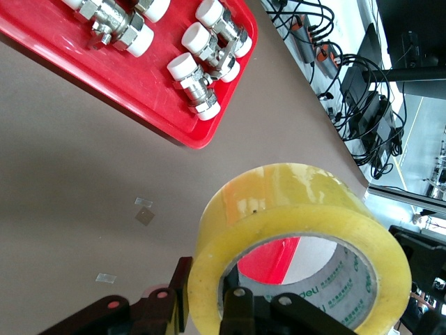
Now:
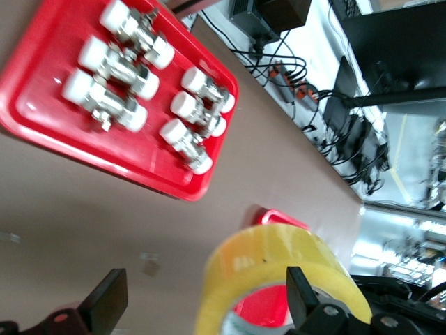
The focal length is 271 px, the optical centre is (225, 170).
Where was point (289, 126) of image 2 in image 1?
[305, 90]
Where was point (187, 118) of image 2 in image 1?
[198, 53]
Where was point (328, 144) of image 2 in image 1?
[343, 116]
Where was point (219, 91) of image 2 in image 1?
[237, 29]
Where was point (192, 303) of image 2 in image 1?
hidden
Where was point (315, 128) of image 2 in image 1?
[331, 97]
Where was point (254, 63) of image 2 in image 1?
[277, 9]
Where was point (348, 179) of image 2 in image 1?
[357, 159]
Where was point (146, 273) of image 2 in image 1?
[139, 220]
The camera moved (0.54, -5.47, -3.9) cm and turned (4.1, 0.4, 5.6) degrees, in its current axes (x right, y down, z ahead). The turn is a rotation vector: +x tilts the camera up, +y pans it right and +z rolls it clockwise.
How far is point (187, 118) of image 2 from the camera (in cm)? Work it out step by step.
Match in image 1: (198, 53)
Lens distortion: small
With the camera's turn undone = (198, 53) rotated by (-4.1, -0.4, -5.6) degrees = (187, 78)
Disparity in y = 78 − 118 = -40 px
Pixels from centre = 78 − 170 = -92 px
Depth = (focal length × move down − pixels from centre × move ahead) ÷ disparity = (271 × (-5.47) − (-92) × (-3.9)) ÷ (-40) = (-1482.37 − 358.8) ÷ (-40) = -1841.17 ÷ (-40) = 46.0 cm
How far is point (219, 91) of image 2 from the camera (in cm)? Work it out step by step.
Match in image 1: (237, 29)
Lens distortion: small
With the camera's turn undone = (237, 29) rotated by (-4.1, -0.4, -5.6) degrees = (222, 52)
Disparity in y = 52 − 91 = -39 px
Pixels from centre = 52 − 170 = -118 px
Depth = (focal length × move down − pixels from centre × move ahead) ÷ disparity = (271 × (-5.47) − (-118) × (-3.9)) ÷ (-39) = (-1482.37 − 460.2) ÷ (-39) = -1942.57 ÷ (-39) = 49.8 cm
